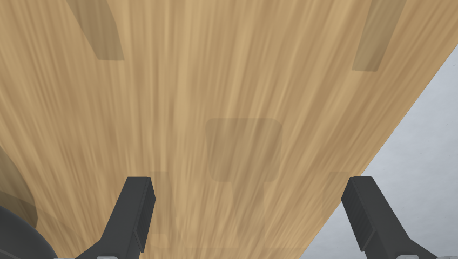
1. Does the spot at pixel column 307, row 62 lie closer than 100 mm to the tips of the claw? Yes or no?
Yes
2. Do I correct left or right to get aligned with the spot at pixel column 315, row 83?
Right
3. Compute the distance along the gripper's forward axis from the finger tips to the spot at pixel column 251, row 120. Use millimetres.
27 mm
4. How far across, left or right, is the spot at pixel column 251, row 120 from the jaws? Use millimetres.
Right by 2 mm
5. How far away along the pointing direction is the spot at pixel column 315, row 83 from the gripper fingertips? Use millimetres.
25 mm
